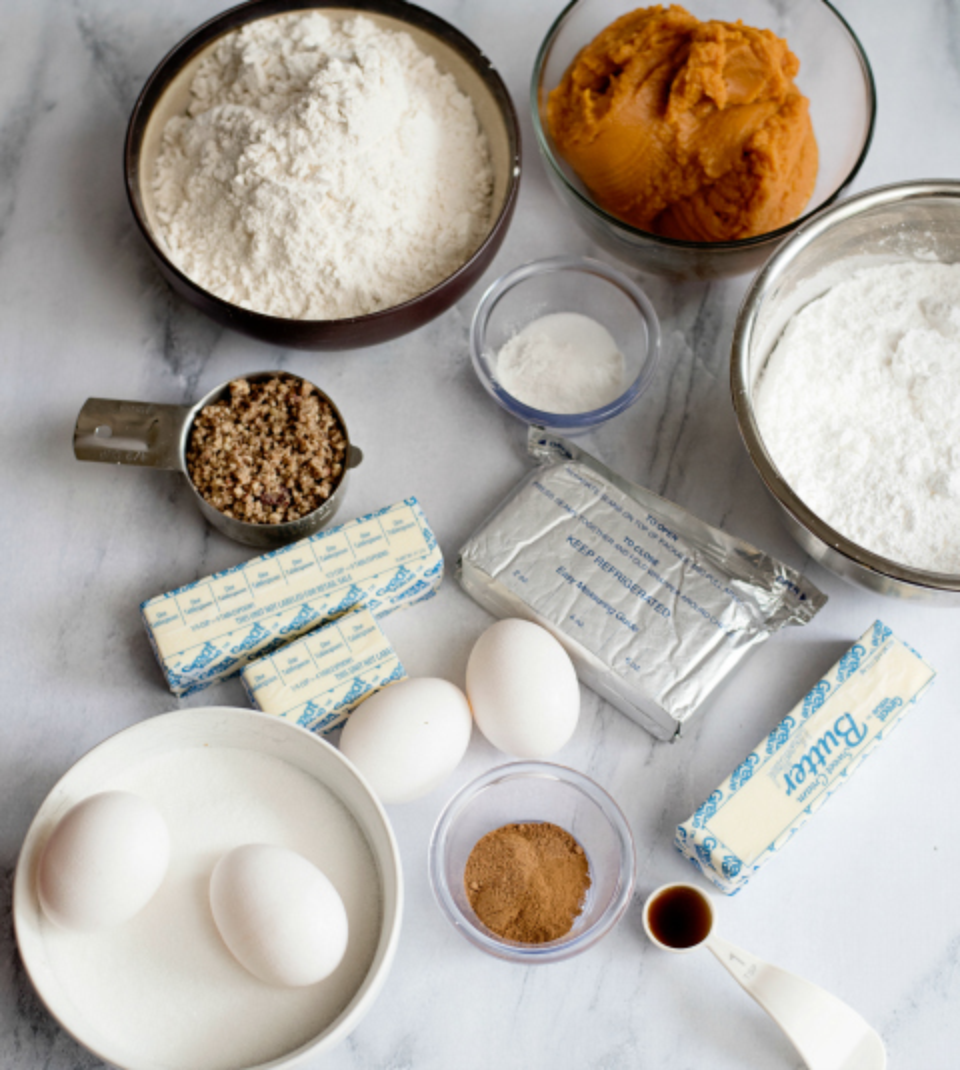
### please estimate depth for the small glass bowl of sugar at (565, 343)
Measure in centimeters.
Approximately 66.7 centimeters.

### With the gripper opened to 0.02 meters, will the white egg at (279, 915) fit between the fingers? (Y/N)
N.

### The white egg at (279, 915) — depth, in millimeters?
It's 534 millimeters away.

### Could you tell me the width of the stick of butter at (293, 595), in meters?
It measures about 0.035 meters.

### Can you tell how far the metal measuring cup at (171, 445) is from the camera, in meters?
0.626 meters, roughly.

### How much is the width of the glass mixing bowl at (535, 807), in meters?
Roughly 0.079 meters.

